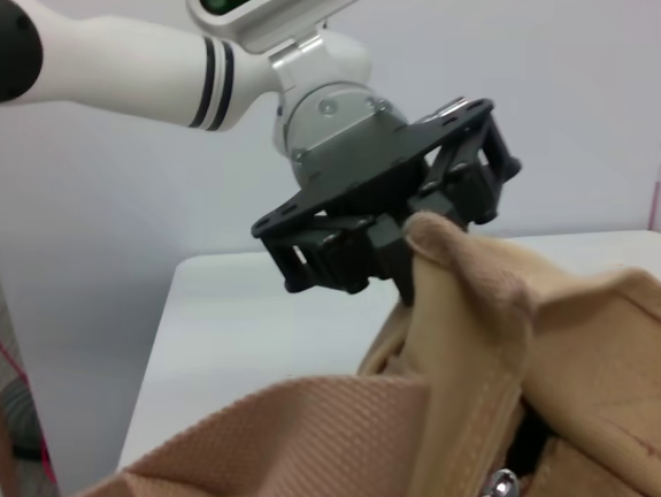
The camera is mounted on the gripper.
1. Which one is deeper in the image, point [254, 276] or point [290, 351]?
Probably point [254, 276].
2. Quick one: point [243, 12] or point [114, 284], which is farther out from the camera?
Point [114, 284] is farther.
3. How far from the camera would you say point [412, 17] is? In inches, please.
I'd say 29.9 inches.
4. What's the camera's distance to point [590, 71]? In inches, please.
That's 31.6 inches.
